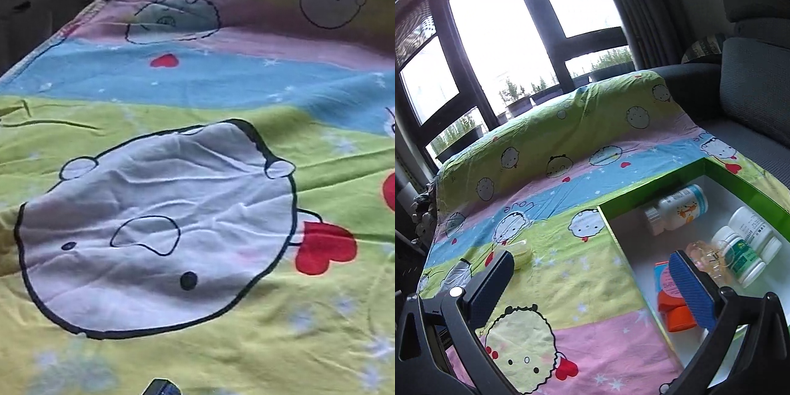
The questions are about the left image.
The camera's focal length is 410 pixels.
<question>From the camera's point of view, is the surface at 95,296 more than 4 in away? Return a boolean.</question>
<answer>true</answer>
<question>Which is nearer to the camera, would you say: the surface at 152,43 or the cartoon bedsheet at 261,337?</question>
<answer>cartoon bedsheet at 261,337</answer>
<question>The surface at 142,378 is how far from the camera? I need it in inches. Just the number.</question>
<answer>5.8</answer>
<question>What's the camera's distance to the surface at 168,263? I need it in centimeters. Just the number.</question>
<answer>19.0</answer>
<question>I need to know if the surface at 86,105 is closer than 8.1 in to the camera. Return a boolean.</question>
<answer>false</answer>
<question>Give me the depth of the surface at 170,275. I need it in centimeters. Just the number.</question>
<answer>18.5</answer>
